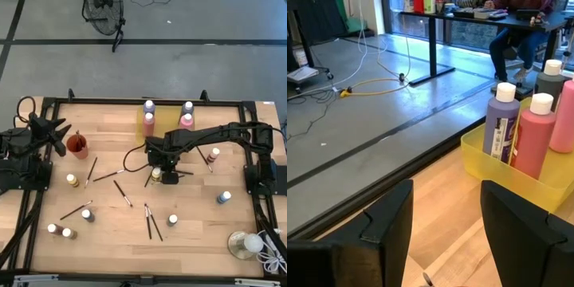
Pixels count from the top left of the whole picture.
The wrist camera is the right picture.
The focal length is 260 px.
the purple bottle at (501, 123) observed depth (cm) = 40.2
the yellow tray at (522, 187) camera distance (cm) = 39.4
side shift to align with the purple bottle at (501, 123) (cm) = right by 11.2
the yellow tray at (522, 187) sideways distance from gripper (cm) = right by 14.2
